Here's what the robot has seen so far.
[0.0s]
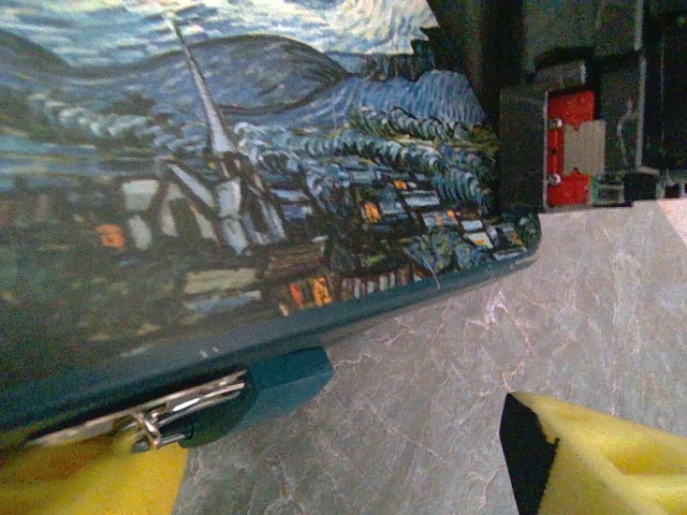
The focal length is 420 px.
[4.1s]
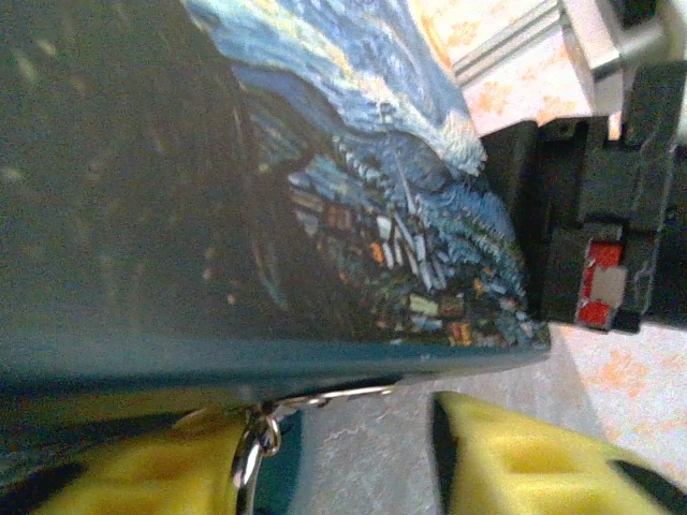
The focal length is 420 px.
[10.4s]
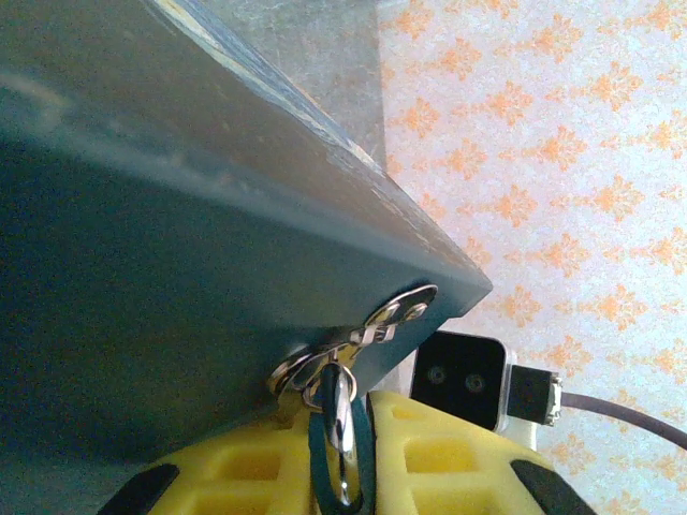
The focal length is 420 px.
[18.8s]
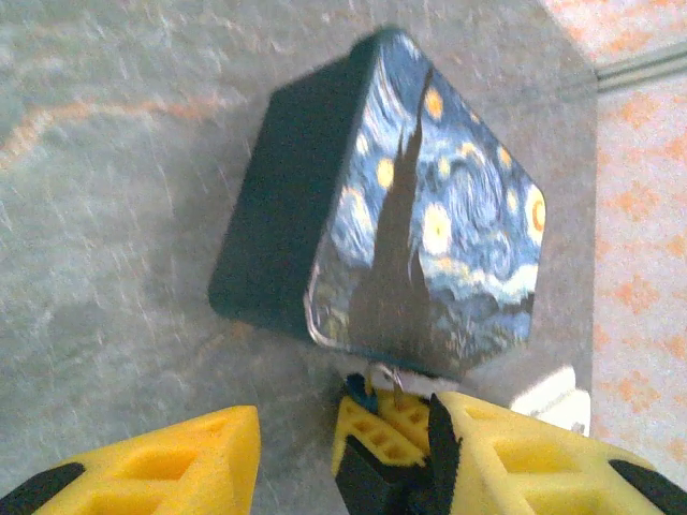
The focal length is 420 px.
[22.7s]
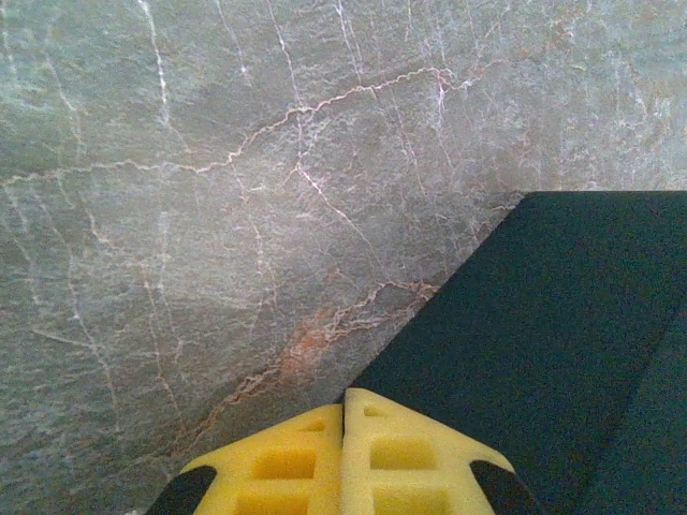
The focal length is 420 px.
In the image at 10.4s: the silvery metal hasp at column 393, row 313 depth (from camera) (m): 0.088
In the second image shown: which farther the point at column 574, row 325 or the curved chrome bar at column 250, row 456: point at column 574, row 325
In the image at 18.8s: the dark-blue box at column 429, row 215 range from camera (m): 0.182
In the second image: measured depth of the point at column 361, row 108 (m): 0.076
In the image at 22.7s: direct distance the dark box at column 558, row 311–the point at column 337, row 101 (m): 0.073
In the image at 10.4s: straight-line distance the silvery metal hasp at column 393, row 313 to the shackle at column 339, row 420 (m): 0.028
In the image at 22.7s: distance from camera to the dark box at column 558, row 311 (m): 0.100
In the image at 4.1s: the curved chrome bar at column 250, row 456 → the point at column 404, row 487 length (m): 0.114
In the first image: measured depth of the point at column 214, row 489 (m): 0.103
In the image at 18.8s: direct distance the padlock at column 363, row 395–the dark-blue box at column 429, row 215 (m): 0.114
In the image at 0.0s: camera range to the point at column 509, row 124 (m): 0.080
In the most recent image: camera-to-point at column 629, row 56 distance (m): 0.199
